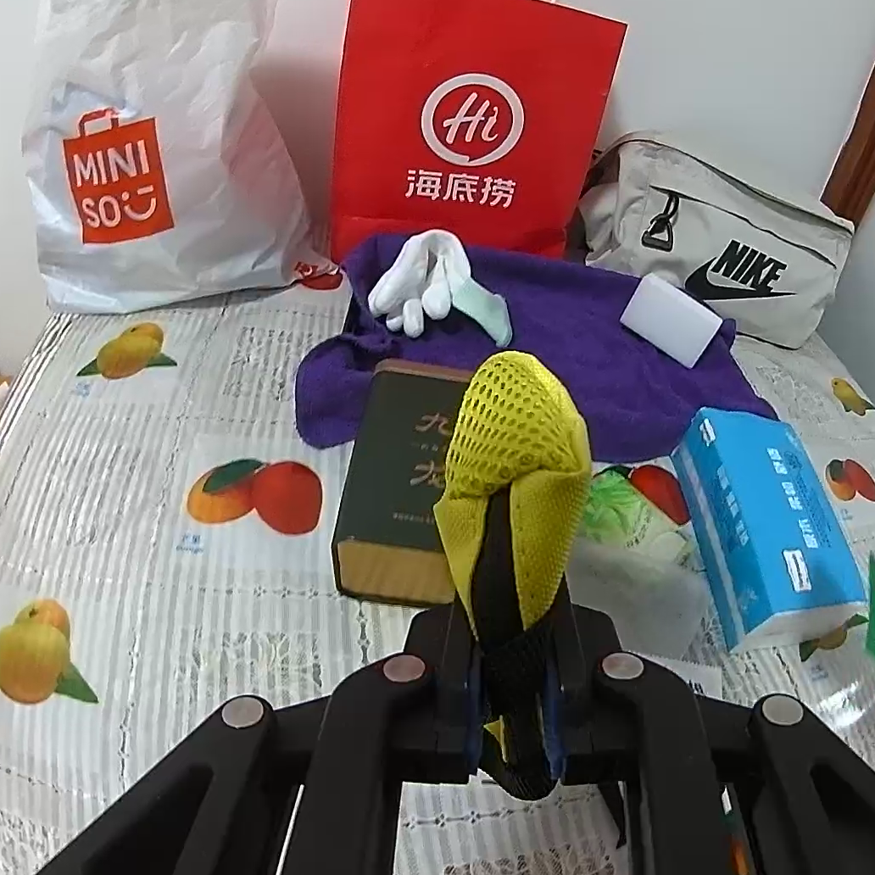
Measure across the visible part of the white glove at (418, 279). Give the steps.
Physical size ≈ 5.4 cm
Edge pixels: (394, 262), (452, 303)
Size in pixels = √((452 - 394)² + (303 - 262)²) = 71 px
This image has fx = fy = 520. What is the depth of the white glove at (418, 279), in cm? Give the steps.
Distance = focal length × physical size / size in pixels = 520 × 5.4 / 71 = 39.5 cm
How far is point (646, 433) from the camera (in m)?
0.352
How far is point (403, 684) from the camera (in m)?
0.071
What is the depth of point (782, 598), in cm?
24.3
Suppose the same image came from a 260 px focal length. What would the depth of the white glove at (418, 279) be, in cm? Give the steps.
Distance = focal length × physical size / size in pixels = 260 × 5.4 / 71 = 19.8 cm
